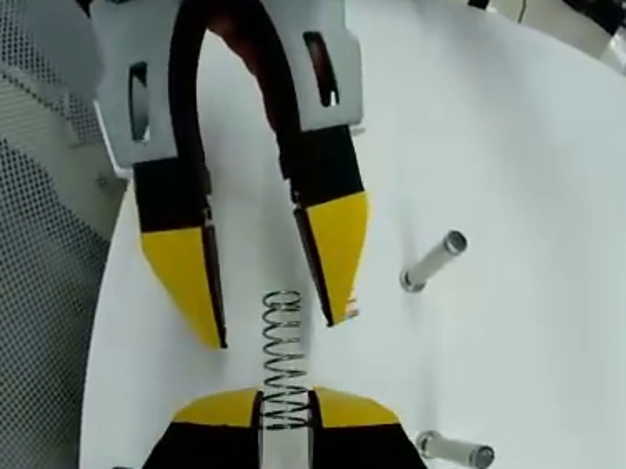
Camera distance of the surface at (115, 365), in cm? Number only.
16.4
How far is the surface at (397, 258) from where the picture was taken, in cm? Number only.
21.3
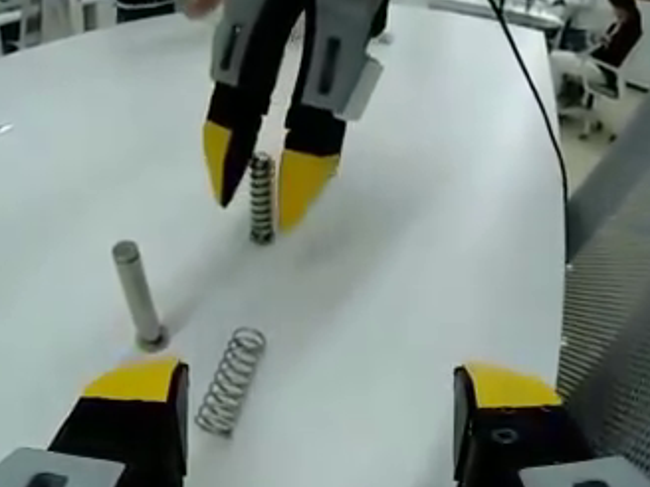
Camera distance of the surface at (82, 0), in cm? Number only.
210.8
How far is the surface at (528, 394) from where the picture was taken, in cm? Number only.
9.2
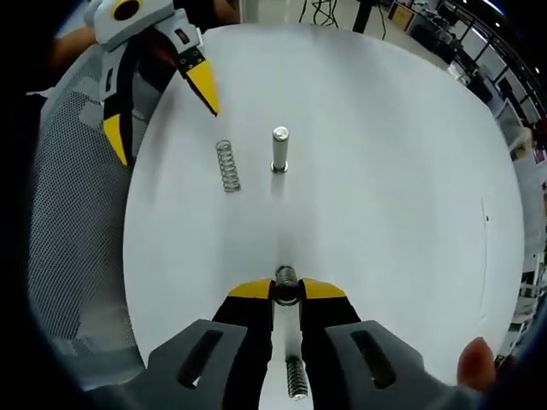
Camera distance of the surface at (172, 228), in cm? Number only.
15.4
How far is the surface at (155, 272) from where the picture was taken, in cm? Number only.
14.2
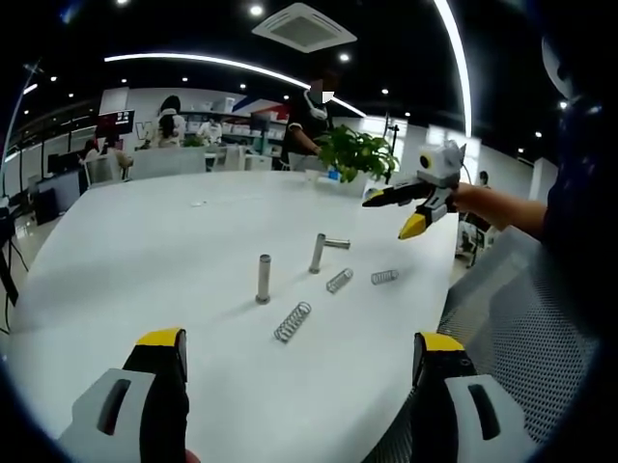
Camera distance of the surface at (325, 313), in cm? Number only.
21.9
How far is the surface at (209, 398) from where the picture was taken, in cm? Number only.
10.4
